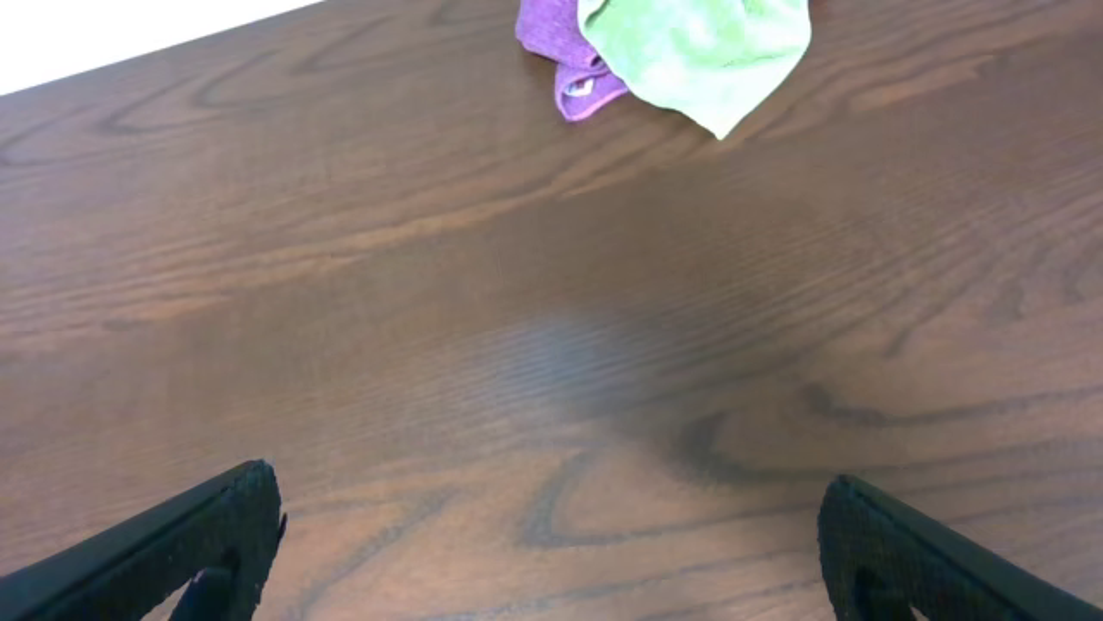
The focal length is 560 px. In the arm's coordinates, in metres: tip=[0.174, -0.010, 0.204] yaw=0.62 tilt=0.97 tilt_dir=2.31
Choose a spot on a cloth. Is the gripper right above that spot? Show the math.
Cloth: pixel (702, 54)
Going straight down, the gripper lands at: (620, 592)
Error right in the picture ≈ 0.086 m
Error up in the picture ≈ 0.359 m
Picture right, in the arm's axes = (cos(yaw), sin(yaw)) = (cos(0.62), sin(0.62)) = (0.814, 0.581)
Picture up, in the arm's axes = (-sin(yaw), cos(yaw)) = (-0.581, 0.814)
Move = error right * picture right + error up * picture up = 0.086 * (0.814, 0.581) + 0.359 * (-0.581, 0.814) = (-0.139, 0.342) m
Target = tip + move = (0.174, -0.010) + (-0.139, 0.342) = (0.035, 0.332) m
Distance to move = sqrt((-0.139)^2 + 0.342^2) = 0.369 m
Lined up (within 0.02 m)? 0.369 >= 0.02, so no
